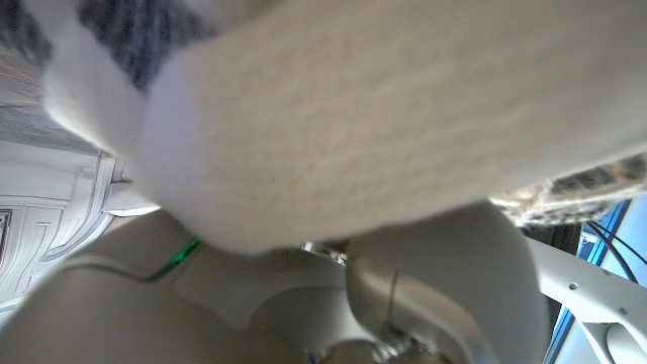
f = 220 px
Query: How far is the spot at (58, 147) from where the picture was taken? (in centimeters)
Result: approximately 41.0 centimeters
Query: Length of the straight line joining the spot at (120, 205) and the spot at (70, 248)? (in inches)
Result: approximately 5.0 inches
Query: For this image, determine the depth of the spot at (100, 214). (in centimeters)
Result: approximately 49.2 centimeters
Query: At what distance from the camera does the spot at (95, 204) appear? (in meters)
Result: approximately 0.468 meters
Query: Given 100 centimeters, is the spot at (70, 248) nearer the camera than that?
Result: yes
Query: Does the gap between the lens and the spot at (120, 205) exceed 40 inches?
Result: no
